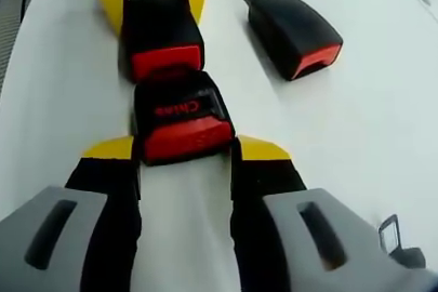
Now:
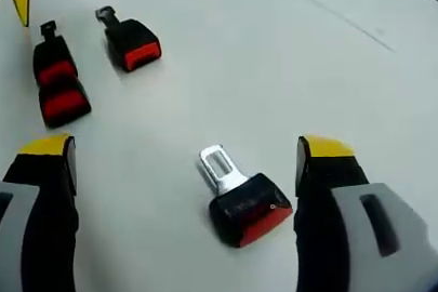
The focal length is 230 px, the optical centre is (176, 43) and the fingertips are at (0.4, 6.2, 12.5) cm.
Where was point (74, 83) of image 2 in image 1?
[205, 85]
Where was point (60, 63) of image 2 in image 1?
[183, 46]
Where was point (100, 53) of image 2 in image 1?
[237, 35]
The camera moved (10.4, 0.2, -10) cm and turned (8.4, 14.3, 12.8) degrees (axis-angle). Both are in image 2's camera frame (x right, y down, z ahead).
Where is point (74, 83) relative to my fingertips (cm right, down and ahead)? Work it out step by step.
In image 1: (205, 85)
Lens distortion: too large to triangulate
Depth ≈ 21.5 cm
Right of the camera ≈ -10.5 cm
Down from the camera ≈ 4.2 cm
From the fingertips = (right, down, depth) − fingertips = (-10.5, 4.2, 21.5) − (0.4, 6.2, 12.5) = (-10.9, -2.0, 9.0) cm
Between the fingers? no
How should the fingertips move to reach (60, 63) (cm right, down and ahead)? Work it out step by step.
In image 1: (183, 46)
Lens distortion: too large to triangulate
Depth ≈ 23.4 cm
Right of the camera ≈ -13.1 cm
Down from the camera ≈ 2.3 cm
From the fingertips = (right, down, depth) − fingertips = (-13.1, 2.3, 23.4) − (0.4, 6.2, 12.5) = (-13.5, -3.9, 10.9) cm
Between the fingers? no
